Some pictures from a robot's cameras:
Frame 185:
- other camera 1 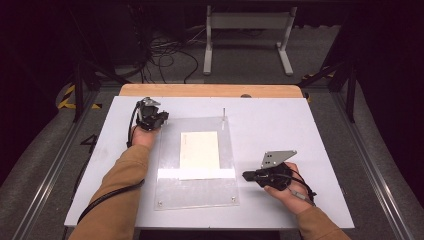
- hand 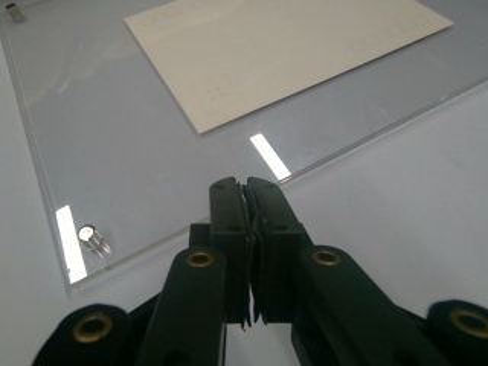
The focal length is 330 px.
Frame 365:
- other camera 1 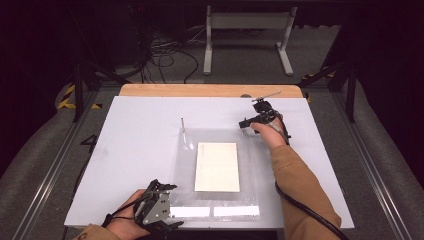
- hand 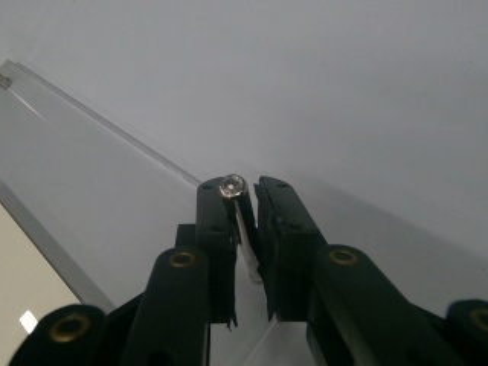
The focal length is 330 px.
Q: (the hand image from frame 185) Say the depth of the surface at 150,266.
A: I'd estimate 140 millimetres.
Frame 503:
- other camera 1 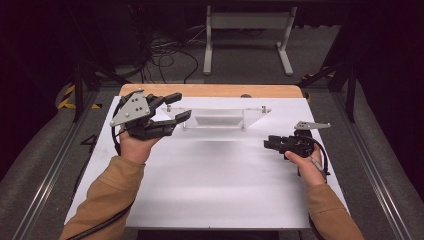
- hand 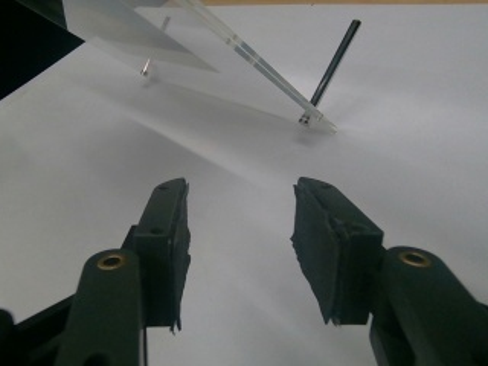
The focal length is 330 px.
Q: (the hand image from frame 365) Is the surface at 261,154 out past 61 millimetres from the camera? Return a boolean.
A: true
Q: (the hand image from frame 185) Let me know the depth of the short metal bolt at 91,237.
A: It's 145 millimetres away.
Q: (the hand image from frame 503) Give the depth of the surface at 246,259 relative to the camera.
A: 175 millimetres from the camera.
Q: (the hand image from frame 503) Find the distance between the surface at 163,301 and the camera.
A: Depth: 68 millimetres.
